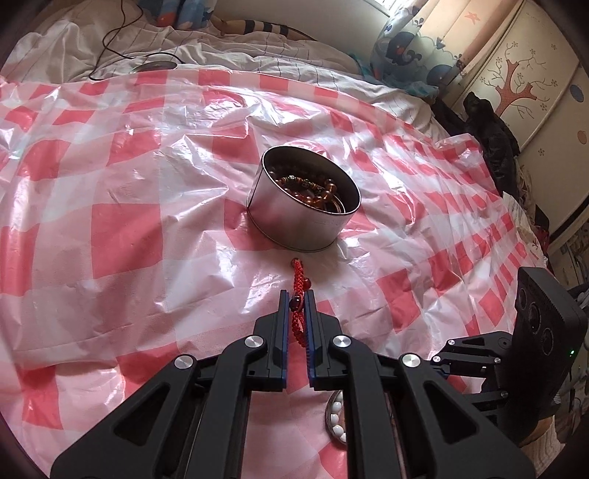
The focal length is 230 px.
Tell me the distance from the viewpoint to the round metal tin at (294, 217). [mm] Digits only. 174
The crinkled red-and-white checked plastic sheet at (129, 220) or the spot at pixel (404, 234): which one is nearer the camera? crinkled red-and-white checked plastic sheet at (129, 220)
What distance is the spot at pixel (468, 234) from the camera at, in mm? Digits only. 353
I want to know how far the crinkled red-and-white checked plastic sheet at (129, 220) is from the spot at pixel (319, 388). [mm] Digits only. 153
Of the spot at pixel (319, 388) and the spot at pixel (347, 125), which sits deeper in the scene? spot at pixel (347, 125)
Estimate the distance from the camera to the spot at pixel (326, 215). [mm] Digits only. 170
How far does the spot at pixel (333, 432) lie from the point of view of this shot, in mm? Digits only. 117
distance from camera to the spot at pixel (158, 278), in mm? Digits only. 125
